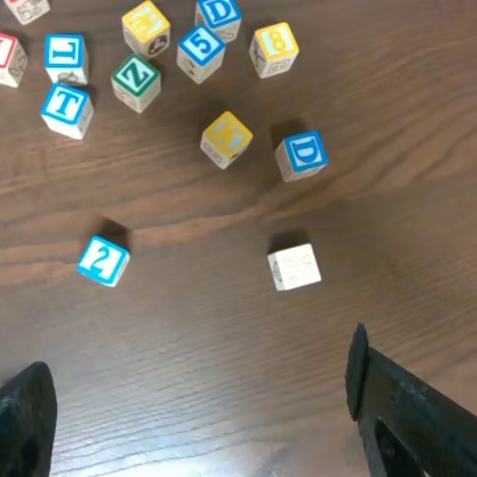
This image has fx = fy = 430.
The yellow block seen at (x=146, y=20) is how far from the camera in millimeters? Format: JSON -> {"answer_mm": 357}
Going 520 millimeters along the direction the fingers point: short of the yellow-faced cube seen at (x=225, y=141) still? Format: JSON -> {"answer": false}
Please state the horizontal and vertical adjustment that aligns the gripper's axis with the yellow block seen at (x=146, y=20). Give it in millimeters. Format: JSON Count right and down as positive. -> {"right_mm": -41, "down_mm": -87}
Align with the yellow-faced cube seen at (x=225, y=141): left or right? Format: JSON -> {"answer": "right"}
